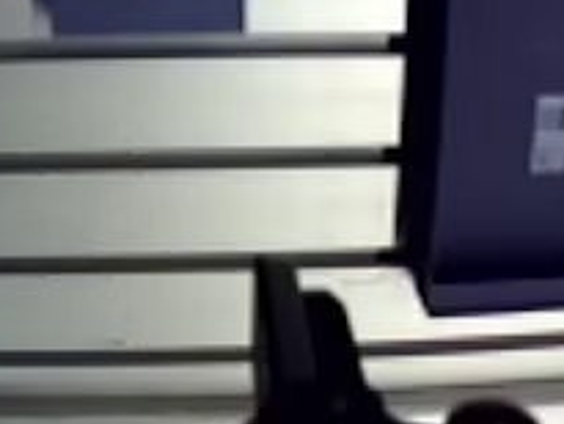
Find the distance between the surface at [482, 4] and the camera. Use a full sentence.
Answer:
The camera sees the surface at [482, 4] at a depth of 42.4 cm.
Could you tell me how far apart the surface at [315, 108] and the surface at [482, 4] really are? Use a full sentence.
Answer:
A string stretched from the surface at [315, 108] to the surface at [482, 4] would measure 8.3 cm.
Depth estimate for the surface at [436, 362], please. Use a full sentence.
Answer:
Seen from the camera, the surface at [436, 362] lies at a depth of 50.9 cm.
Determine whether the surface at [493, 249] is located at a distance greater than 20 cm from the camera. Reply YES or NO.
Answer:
YES.
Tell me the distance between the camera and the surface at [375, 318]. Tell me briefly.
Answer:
The surface at [375, 318] is at a depth of 49.2 cm.
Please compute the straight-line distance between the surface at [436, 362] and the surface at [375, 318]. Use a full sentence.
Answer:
The actual distance between the surface at [436, 362] and the surface at [375, 318] is close to 4.3 cm.
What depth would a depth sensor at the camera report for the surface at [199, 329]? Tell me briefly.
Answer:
The surface at [199, 329] is at a depth of 48.5 cm.
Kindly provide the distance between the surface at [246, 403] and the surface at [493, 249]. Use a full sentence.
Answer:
The surface at [493, 249] lies at a distance from the surface at [246, 403] of about 13.9 cm.
